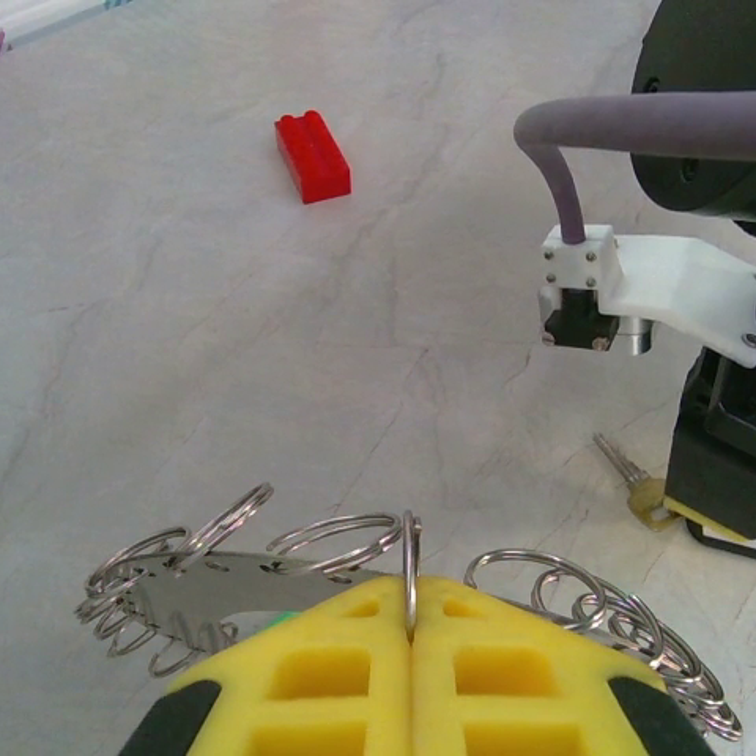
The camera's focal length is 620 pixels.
The end effector reaches the red block with its fingertips after moving 5.8 centimetres to the left, 3.0 centimetres up and 34.0 centimetres forward.
